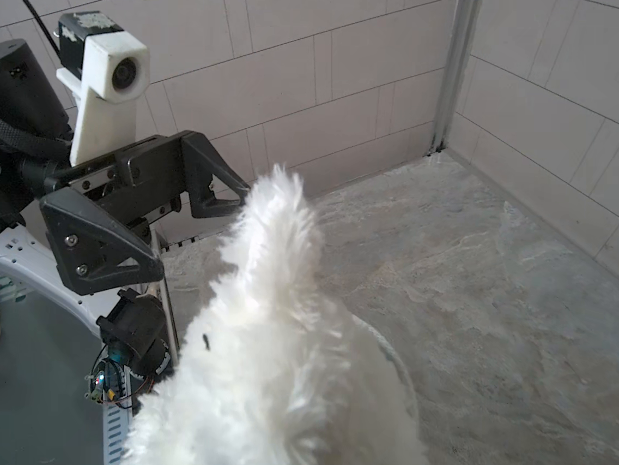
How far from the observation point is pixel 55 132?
26.3cm

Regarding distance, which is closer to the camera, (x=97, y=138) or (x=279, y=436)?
(x=279, y=436)

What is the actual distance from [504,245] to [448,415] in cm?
33.6

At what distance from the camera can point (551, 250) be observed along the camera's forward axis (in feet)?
2.394

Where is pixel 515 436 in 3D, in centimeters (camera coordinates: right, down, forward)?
(26.2, 24.9, 52.0)

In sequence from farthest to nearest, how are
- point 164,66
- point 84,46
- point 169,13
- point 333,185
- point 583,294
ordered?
point 333,185 → point 583,294 → point 164,66 → point 169,13 → point 84,46

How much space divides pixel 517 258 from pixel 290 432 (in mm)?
747

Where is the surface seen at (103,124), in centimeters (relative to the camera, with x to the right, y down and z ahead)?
(-13.8, -6.7, 22.7)

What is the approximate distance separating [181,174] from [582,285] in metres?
0.683

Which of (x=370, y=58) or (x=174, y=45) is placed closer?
(x=174, y=45)

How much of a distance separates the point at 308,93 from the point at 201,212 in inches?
21.67

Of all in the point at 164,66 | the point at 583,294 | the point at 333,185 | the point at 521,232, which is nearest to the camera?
the point at 164,66

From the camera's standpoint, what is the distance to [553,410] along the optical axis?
544 mm

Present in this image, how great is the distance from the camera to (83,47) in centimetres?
19.3

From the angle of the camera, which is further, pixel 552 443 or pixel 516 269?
pixel 516 269

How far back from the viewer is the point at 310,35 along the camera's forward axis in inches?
28.05

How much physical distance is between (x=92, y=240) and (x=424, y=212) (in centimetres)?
69.7

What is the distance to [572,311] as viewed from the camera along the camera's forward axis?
2.119 ft

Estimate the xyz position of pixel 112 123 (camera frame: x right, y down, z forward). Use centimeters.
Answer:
(-13.6, -7.0, 23.4)

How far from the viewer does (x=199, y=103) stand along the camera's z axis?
68.9cm

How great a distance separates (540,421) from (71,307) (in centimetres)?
64.4

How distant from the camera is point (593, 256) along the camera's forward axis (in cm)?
73.4

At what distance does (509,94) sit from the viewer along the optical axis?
2.588 feet
